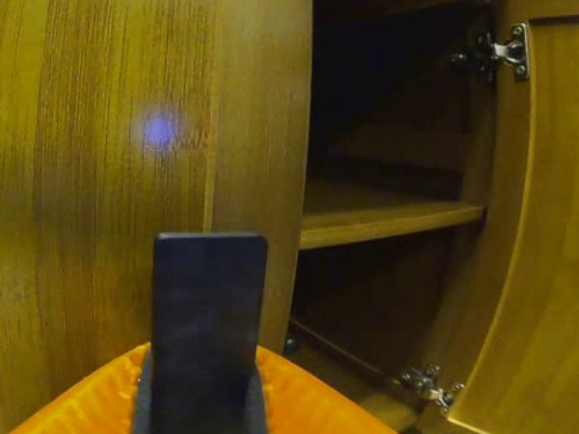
<question>Estimate, in the real 3D scene, the distance from the surface at x=171, y=182 to the dark flat handle at pixel x=208, y=337.</question>
<answer>6.2 centimetres</answer>
<question>Please identify which of the surface at x=488, y=133 and the dark flat handle at pixel x=208, y=337 is nearest the camera.</question>
<answer>the dark flat handle at pixel x=208, y=337</answer>
<question>Compute the depth of the surface at x=171, y=182 in camera coordinates.</question>
<answer>14.8 centimetres</answer>
<question>distance from camera to the surface at x=58, y=429?</question>
<answer>8.9 centimetres</answer>
<question>Depth check: is the surface at x=520, y=262 in front of the surface at x=75, y=299 from the camera's point of view?</question>
<answer>nope</answer>
